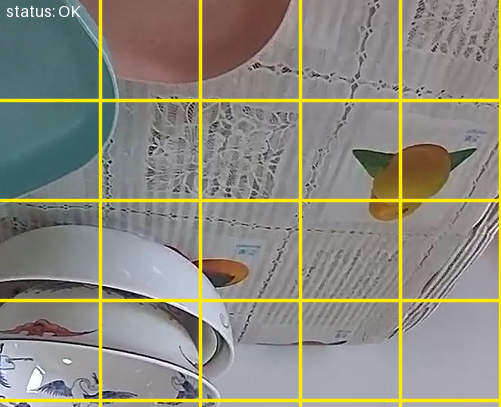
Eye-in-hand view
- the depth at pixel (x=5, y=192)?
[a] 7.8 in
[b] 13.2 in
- [a] 7.8 in
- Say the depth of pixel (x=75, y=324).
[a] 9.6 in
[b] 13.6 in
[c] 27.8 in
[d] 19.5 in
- [a] 9.6 in
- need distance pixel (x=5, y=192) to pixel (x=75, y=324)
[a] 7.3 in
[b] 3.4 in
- [b] 3.4 in
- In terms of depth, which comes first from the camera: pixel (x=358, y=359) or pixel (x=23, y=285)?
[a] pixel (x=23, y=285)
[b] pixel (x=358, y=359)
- [a] pixel (x=23, y=285)
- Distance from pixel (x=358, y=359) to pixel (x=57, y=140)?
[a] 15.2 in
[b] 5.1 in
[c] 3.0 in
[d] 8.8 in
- [a] 15.2 in
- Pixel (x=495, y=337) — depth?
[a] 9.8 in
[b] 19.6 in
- [b] 19.6 in
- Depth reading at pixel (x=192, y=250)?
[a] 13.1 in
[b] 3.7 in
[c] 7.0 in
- [a] 13.1 in
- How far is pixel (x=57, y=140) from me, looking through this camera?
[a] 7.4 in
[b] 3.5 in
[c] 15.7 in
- [a] 7.4 in
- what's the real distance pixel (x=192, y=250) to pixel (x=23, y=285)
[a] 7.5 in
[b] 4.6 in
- [b] 4.6 in
